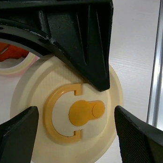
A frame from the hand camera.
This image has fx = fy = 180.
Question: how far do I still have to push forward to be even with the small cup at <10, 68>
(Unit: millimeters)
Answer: 161 mm

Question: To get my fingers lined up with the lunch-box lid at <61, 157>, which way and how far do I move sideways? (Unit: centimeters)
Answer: 1.1 cm left

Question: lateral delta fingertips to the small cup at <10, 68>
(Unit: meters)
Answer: 0.119 m left

